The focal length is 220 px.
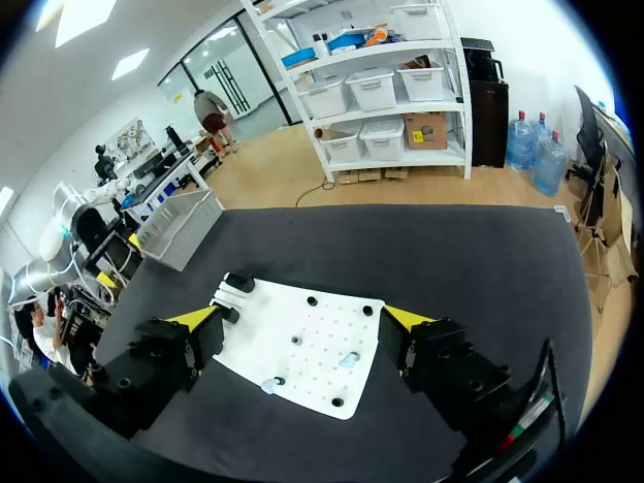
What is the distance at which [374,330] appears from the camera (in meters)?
0.248

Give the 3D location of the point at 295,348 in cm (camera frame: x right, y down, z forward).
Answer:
(-3.3, 14.2, 26.3)

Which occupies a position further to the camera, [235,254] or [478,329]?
[235,254]

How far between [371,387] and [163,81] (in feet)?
17.605

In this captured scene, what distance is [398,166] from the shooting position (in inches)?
62.61

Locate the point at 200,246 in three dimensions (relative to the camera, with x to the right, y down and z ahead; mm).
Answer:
(-315, 14, 508)

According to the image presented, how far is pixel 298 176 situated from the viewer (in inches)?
82.07

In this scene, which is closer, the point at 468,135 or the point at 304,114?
the point at 468,135

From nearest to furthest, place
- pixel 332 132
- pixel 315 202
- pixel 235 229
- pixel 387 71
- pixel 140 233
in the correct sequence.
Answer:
pixel 235 229, pixel 140 233, pixel 387 71, pixel 332 132, pixel 315 202

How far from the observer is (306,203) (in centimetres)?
176.3

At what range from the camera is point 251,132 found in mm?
3667

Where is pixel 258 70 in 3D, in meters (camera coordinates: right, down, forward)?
(-0.976, -2.758, 2.614)

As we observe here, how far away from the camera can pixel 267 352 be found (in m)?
0.269

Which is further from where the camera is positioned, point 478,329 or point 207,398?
point 207,398

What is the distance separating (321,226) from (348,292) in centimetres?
15.0

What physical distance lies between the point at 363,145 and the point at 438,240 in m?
1.475

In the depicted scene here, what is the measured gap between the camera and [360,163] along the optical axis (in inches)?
62.80

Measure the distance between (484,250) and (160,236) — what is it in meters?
0.921

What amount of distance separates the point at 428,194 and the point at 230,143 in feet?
12.057

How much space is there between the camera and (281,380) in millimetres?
229

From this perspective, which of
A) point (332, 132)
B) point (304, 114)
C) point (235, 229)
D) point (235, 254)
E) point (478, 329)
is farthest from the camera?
point (332, 132)

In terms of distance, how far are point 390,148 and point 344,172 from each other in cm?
51.9

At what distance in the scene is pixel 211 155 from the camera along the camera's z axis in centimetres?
336.5
